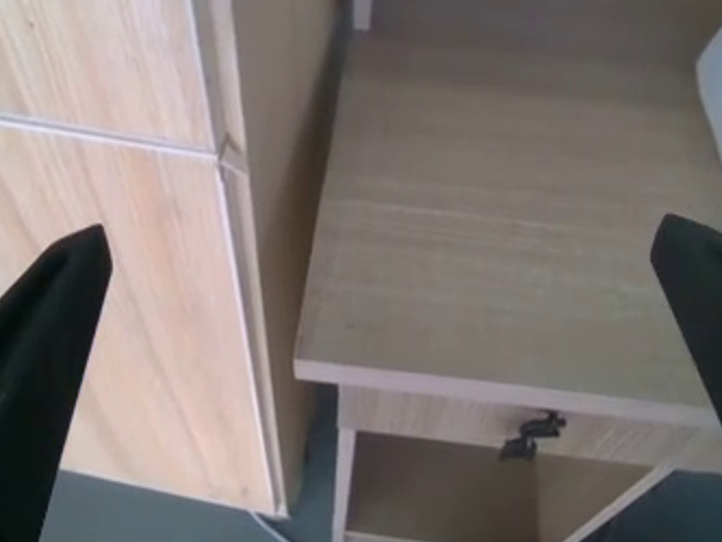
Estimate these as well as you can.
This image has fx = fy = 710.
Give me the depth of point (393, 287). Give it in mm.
The depth is 457 millimeters.

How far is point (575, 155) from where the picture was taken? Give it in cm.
Roughly 53.4 centimeters.

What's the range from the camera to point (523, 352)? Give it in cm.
The camera is 43.7 centimeters from point (523, 352).

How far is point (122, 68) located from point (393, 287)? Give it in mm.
About 209 millimeters, straight-line.

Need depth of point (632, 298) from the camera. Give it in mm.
Estimated at 465 millimeters.

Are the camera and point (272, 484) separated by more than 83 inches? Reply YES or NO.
NO

